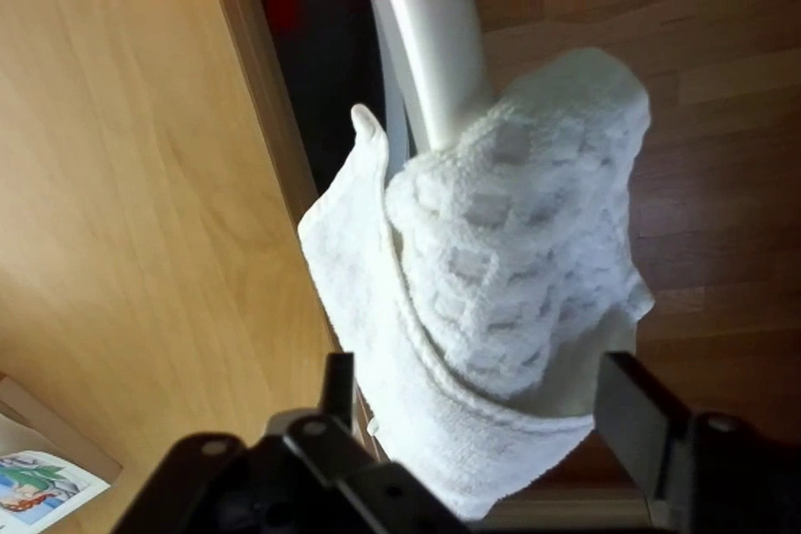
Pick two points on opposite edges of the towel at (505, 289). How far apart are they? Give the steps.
Actual span: about 13.6 cm
Edges: (335, 332), (630, 258)
Span in the image = sqrt((630 - 335)^2 + (332 - 258)^2) = 304 px
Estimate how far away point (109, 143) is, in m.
0.389
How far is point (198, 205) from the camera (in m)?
0.402
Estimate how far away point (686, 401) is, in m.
1.279
